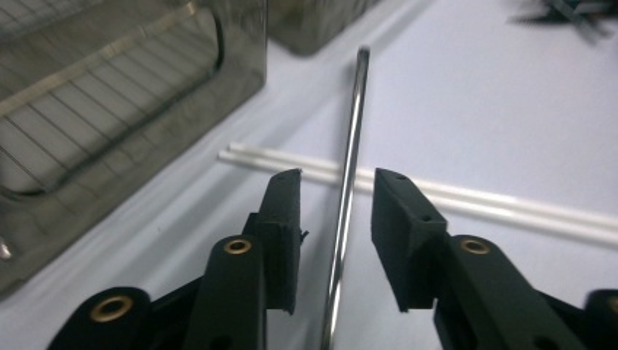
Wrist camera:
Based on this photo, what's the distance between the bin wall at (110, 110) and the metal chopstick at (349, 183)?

9.9 centimeters

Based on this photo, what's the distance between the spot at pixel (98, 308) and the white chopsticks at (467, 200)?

14.8 centimeters

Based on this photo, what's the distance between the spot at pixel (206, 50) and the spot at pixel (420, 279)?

10.7 centimeters

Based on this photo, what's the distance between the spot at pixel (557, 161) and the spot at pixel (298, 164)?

14.3 centimeters

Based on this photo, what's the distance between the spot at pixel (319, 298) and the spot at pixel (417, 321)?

3.8 centimeters

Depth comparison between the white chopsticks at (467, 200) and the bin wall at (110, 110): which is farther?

the white chopsticks

